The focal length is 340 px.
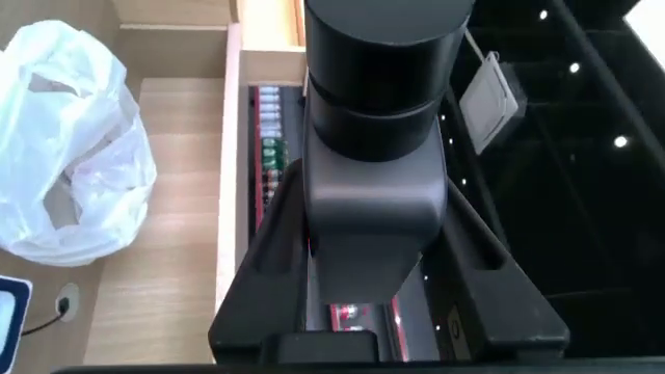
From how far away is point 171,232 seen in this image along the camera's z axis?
689 millimetres

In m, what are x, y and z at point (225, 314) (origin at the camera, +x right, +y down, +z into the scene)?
(-0.022, 0.026, 0.071)

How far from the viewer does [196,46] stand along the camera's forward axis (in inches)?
32.35

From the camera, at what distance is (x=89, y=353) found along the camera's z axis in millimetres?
564

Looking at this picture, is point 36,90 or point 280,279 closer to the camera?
point 280,279

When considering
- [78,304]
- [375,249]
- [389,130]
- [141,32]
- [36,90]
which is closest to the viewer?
[389,130]

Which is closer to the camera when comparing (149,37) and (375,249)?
(375,249)

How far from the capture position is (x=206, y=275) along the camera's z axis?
0.651 metres

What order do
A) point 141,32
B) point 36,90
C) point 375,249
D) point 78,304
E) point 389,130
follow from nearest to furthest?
point 389,130
point 375,249
point 36,90
point 78,304
point 141,32

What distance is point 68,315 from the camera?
524 millimetres

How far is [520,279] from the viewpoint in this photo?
0.076 metres

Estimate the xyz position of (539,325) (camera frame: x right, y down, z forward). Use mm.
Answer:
(41, 27, 67)

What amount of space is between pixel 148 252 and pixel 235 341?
693mm

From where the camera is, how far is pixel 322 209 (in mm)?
82

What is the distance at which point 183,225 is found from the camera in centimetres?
69.9

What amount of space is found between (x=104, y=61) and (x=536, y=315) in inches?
16.12

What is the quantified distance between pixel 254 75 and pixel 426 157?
0.903 m

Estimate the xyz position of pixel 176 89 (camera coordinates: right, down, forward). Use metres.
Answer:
(-0.410, -0.261, 0.888)

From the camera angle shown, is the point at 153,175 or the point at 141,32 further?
the point at 141,32

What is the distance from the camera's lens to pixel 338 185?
0.082 meters

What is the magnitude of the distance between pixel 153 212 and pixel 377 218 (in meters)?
0.733
